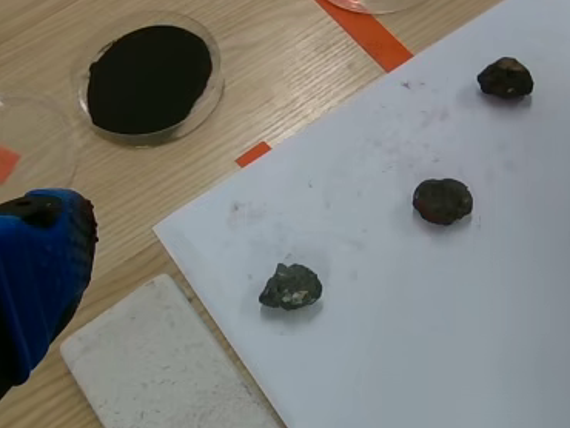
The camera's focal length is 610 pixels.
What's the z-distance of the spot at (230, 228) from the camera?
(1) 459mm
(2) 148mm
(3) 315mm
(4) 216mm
3
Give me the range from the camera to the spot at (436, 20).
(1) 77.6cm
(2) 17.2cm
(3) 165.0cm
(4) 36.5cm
4
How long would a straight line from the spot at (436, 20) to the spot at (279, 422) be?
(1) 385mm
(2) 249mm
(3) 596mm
2
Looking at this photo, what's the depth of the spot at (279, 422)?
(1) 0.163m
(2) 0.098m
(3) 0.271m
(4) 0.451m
3
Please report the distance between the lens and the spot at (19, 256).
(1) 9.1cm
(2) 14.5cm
1
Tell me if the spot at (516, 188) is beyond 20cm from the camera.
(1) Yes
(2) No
1
